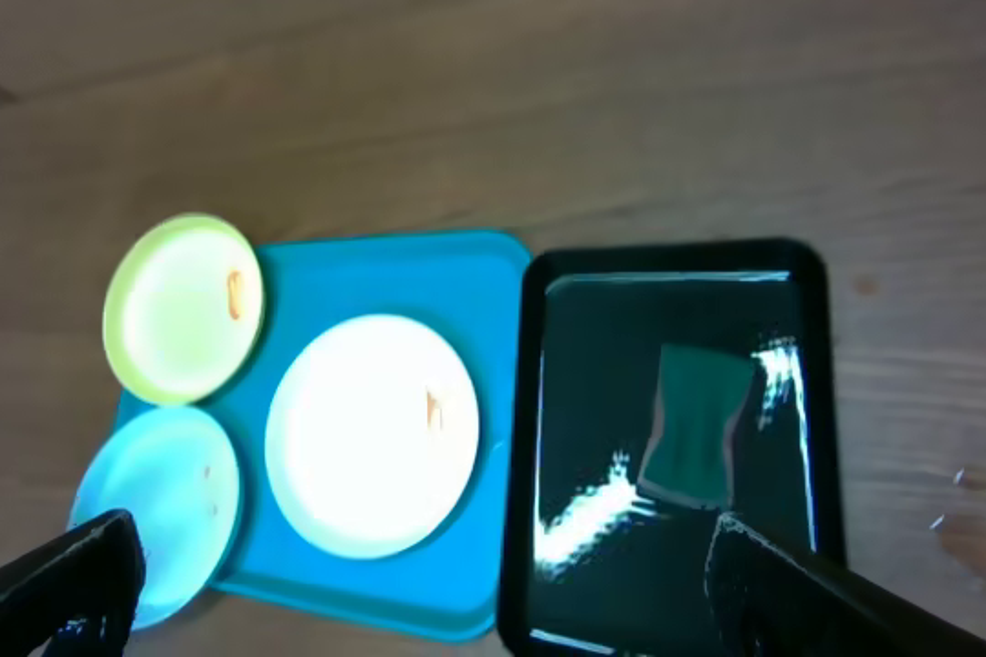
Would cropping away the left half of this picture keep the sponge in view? yes
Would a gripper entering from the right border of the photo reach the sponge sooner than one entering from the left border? yes
